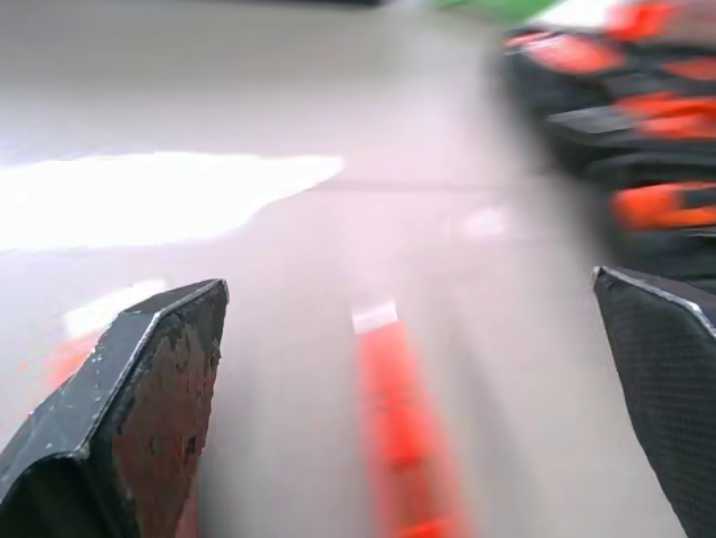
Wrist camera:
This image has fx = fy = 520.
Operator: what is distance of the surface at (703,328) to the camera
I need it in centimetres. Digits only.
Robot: 6.6
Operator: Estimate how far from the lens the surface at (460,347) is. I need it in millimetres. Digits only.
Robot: 171
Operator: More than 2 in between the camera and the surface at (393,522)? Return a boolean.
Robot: True
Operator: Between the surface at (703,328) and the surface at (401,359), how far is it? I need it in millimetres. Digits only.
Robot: 103
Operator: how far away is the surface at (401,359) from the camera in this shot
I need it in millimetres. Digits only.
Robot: 162
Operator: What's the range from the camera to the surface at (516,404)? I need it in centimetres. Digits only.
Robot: 15.8
